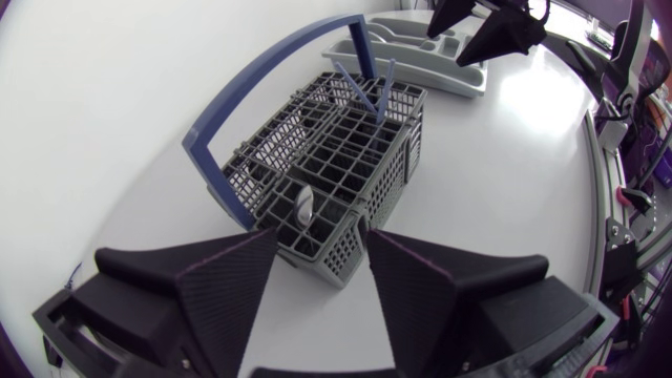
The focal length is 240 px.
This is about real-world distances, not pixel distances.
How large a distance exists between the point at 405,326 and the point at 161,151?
67.7cm

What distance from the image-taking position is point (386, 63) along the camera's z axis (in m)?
0.421

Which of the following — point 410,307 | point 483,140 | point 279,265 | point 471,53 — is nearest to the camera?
point 410,307

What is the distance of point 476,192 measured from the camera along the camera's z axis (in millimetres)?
274

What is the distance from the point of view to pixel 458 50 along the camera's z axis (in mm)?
427

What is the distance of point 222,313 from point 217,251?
1.9 centimetres

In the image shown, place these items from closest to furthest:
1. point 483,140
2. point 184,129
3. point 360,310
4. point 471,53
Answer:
1. point 471,53
2. point 360,310
3. point 483,140
4. point 184,129

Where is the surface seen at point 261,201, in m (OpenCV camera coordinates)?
(-0.052, 0.024, 0.187)

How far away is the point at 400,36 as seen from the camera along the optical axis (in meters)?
0.550

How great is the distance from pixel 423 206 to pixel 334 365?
220 millimetres

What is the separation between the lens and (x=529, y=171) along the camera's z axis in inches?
10.40

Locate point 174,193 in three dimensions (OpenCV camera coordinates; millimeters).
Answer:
(-307, 46, 413)

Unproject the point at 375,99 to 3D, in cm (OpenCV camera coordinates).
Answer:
(5.5, -8.1, 25.5)

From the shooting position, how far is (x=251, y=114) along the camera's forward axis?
1.663 feet

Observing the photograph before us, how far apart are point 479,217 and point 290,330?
26.6 cm

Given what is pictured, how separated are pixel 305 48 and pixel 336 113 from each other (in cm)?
55.8

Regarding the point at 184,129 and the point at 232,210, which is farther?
the point at 184,129

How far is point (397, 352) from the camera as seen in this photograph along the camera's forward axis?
0.068m

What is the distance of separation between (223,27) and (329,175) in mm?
603

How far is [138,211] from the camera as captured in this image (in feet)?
1.357

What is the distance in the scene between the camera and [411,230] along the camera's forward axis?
10.61 inches

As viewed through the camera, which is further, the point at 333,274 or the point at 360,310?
the point at 360,310

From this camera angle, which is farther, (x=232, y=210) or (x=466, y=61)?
(x=466, y=61)
